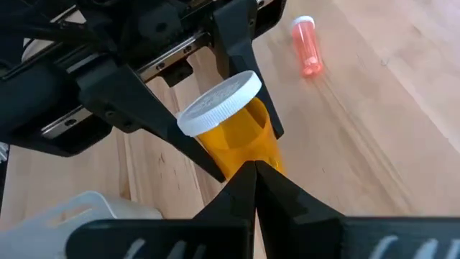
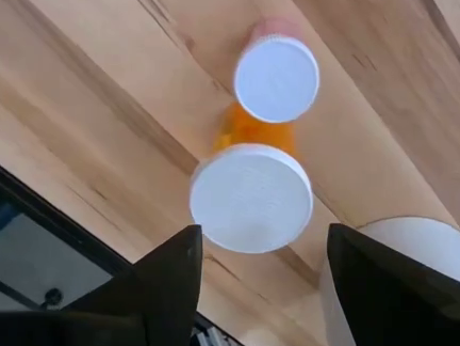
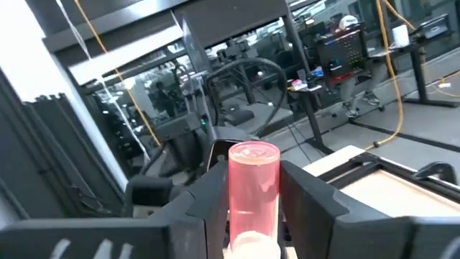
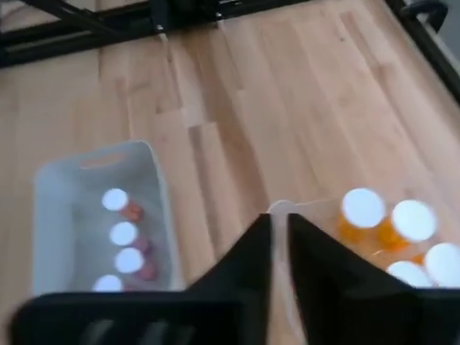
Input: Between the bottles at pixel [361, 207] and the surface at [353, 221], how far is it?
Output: ~18 millimeters
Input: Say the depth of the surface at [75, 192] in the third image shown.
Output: 499 millimeters or so.
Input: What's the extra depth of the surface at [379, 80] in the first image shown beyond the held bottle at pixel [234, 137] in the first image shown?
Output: Just about 113 millimeters.
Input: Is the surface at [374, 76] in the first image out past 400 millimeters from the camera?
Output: no
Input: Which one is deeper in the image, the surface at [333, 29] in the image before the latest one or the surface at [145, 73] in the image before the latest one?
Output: The surface at [145, 73] in the image before the latest one, by depth.
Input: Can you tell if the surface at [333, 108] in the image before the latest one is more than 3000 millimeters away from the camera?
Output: yes
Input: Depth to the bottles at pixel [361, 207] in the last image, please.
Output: Its depth is about 325 millimeters.
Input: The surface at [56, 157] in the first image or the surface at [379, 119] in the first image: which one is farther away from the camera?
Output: That's the surface at [56, 157] in the first image.
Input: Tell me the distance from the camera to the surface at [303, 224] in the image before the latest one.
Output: 76 millimeters, roughly.
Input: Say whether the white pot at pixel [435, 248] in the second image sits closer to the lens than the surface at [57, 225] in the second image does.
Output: yes
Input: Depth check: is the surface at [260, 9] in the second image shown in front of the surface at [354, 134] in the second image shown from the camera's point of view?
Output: yes
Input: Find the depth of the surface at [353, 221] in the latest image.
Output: Estimated at 321 millimeters.
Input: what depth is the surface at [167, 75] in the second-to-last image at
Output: The depth is 3299 millimeters.
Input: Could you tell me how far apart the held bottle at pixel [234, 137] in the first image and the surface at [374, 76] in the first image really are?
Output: Best guess: 187 millimeters.
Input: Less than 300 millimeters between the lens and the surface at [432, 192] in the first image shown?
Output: yes
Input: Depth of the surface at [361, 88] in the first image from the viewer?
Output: About 225 millimeters from the camera.
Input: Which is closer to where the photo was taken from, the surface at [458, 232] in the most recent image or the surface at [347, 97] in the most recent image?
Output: Closer: the surface at [458, 232] in the most recent image
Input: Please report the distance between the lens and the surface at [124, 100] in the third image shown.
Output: 3295 millimeters.
